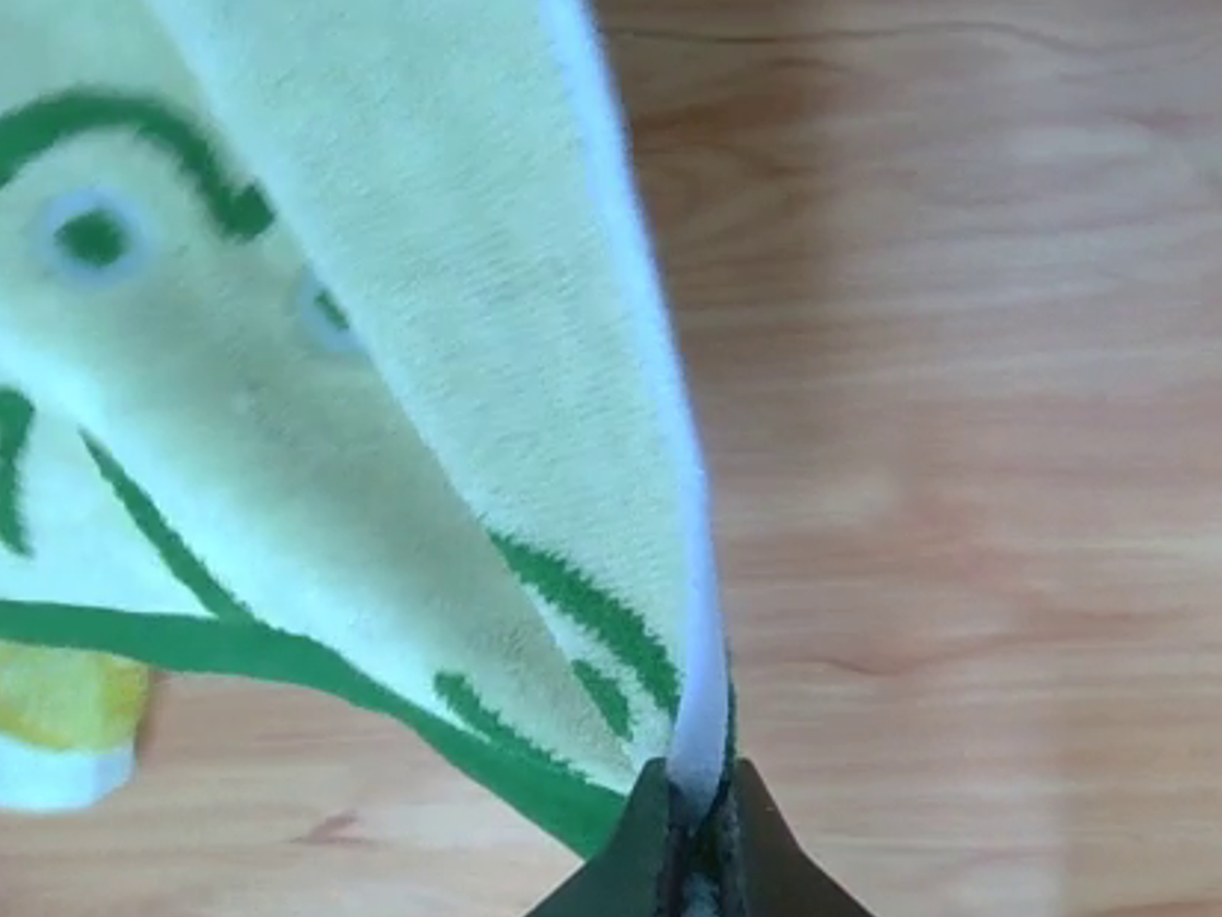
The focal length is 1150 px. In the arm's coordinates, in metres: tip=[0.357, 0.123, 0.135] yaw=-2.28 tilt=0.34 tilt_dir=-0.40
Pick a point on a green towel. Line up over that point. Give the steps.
Green towel: pixel (226, 323)
Going straight down, the gripper lands at: (768, 452)
Gap right in the image ≈ -0.109 m
Gap up in the image ≈ 0.030 m
Image right, in the arm's axes = (cos(yaw), sin(yaw)) = (cos(-2.28), sin(-2.28)) = (-0.651, -0.759)
Image up, in the arm's axes = (-sin(yaw), cos(yaw)) = (0.759, -0.651)
Move = gap right × image right + gap up × image up = -0.109 × (-0.651, -0.759) + 0.030 × (0.759, -0.651) = (0.094, 0.063) m
New position = tip + move = (0.357, 0.123) + (0.094, 0.063) = (0.451, 0.186) m
Length of the move = √(0.094² + 0.063²) = 0.113 m
Already lined up (within 0.02 m)? 0.113 ≥ 0.02, so no
